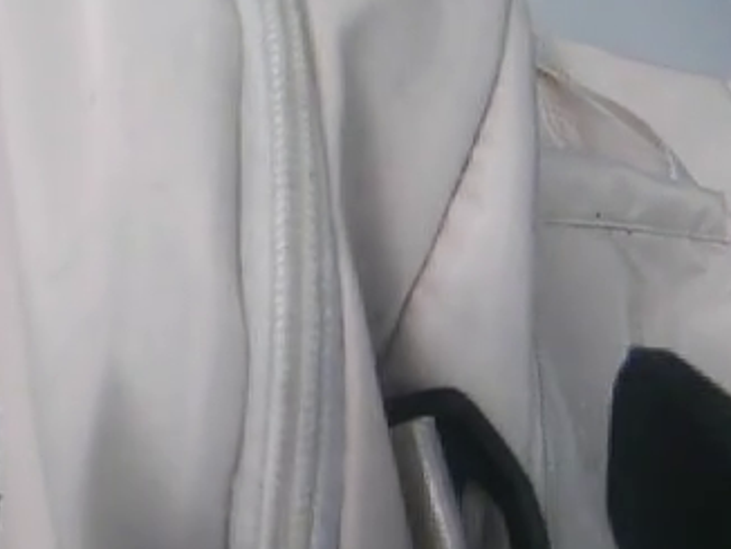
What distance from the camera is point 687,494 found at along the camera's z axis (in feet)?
0.34

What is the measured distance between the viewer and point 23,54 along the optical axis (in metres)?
0.24

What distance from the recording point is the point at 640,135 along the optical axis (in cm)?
45.4

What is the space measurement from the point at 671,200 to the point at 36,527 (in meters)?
0.28

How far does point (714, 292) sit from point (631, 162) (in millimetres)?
57

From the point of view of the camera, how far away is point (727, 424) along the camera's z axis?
0.336ft

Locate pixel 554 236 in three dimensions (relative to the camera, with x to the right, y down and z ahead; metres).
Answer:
(0.065, -0.013, 0.386)

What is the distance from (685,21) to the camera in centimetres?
76.1

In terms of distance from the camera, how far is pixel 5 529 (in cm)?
22.8

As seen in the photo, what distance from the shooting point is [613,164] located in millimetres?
412

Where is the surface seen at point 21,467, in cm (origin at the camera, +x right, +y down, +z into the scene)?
(-7.1, 4.0, 23.2)

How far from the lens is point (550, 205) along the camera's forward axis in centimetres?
39.0

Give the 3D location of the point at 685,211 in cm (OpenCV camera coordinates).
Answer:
(12.2, -2.5, 43.4)

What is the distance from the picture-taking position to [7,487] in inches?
9.09
